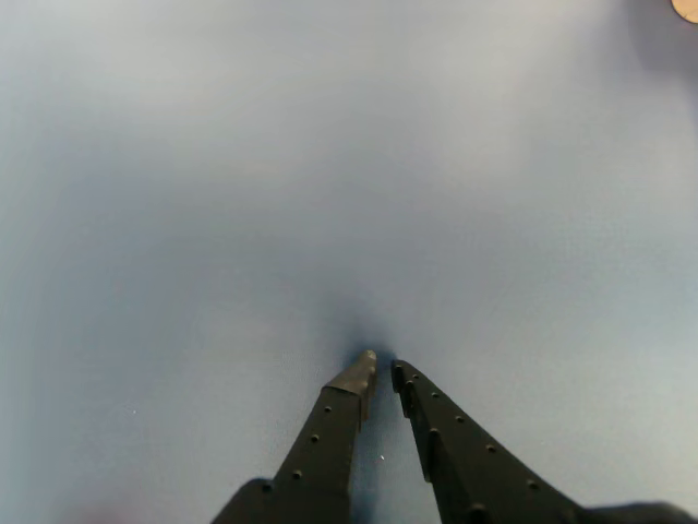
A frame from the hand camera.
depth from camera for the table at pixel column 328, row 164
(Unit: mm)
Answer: 124
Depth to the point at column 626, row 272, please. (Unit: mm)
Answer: 119
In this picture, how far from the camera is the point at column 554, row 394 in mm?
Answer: 118
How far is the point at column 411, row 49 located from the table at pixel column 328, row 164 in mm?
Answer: 67
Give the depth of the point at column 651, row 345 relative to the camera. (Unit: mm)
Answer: 117
